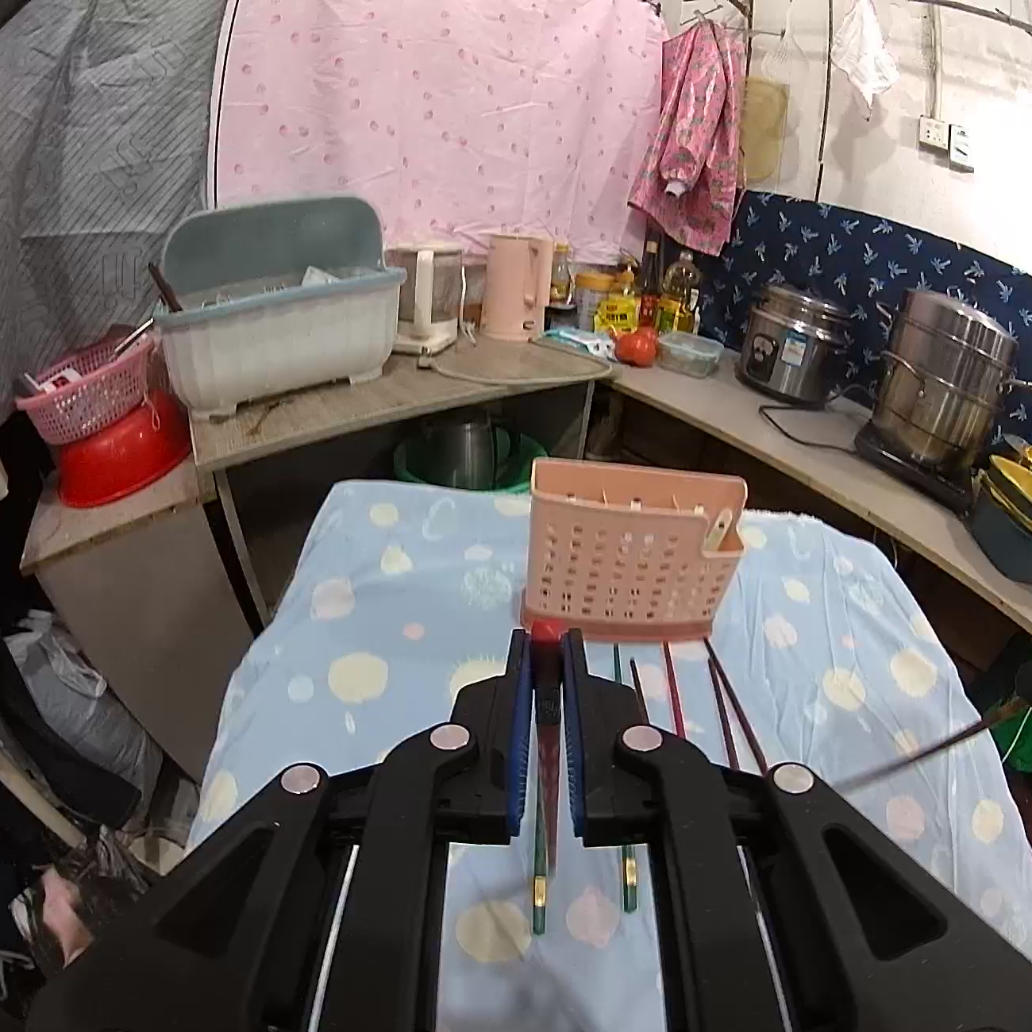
**Question:** If a cursor moved straight across the picture from right to left, would it pass the rice cooker before the pink kettle?
**Answer:** yes

**Question:** Sweeping a sheet leftward across the whole view, which ends up covered last: the rice cooker or the pink kettle?
**Answer:** the pink kettle

